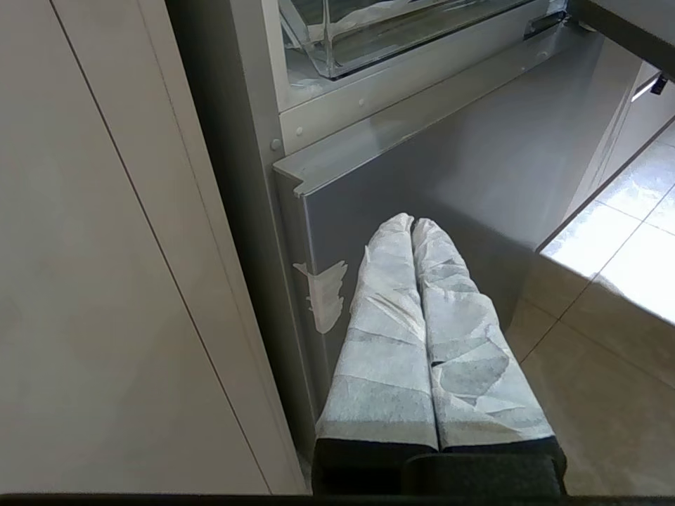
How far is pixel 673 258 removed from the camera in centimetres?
131.1

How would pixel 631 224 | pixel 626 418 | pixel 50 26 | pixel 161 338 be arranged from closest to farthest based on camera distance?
1. pixel 50 26
2. pixel 161 338
3. pixel 626 418
4. pixel 631 224

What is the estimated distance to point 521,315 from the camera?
1178mm

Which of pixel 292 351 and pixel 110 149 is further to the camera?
pixel 292 351

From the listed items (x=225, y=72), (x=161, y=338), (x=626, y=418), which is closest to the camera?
(x=225, y=72)

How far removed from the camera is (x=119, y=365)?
49.1 centimetres

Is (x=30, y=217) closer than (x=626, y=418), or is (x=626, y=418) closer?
(x=30, y=217)

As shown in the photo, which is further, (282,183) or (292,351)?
(292,351)

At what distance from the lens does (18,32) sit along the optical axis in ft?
0.985

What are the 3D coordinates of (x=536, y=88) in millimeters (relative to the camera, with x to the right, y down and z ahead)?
(287, -237, 643)

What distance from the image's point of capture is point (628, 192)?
1516 millimetres

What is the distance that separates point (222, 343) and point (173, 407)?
9.8 centimetres

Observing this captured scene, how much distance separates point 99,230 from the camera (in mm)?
403

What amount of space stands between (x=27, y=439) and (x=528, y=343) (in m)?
1.023

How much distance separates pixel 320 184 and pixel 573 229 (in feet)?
4.080

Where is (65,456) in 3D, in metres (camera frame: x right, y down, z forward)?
(-0.292, 0.220, 0.509)

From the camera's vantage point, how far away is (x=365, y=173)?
17.65 inches

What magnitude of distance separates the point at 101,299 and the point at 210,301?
120mm

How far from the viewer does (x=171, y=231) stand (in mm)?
450

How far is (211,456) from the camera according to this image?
0.691 m

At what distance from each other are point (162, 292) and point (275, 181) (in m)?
0.164

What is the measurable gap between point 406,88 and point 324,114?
119 millimetres

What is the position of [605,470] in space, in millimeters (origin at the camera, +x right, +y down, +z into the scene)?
(560, 456, 905)
